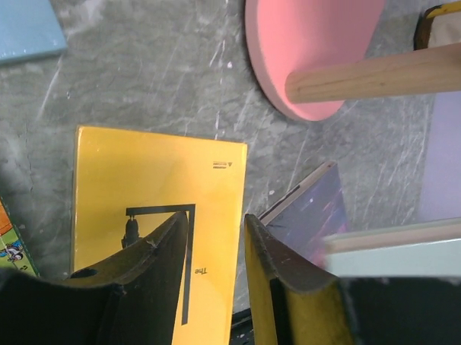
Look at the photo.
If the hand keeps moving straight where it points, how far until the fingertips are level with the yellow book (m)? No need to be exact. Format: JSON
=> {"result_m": 0.06}
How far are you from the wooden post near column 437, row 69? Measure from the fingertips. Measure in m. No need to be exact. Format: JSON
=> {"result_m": 0.17}
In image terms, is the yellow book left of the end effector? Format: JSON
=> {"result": true}
